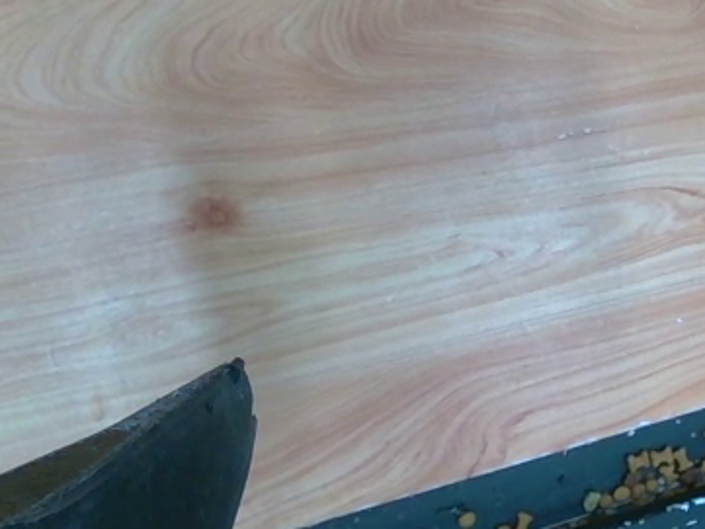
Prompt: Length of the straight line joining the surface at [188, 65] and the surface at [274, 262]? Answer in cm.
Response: 7.0

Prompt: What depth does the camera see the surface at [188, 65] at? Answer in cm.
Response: 28.8

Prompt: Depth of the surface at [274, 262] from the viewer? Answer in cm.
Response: 29.8

